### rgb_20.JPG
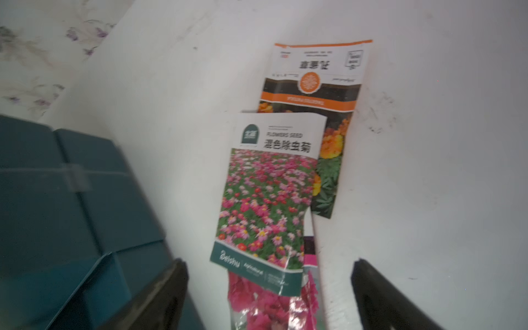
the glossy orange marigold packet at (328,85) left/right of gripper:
Right
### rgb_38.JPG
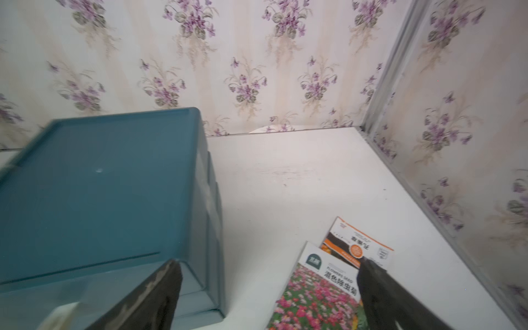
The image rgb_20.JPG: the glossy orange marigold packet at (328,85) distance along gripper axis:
154 millimeters
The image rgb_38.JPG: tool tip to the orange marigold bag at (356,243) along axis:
202 millimeters
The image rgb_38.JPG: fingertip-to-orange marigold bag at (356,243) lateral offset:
183 millimeters right
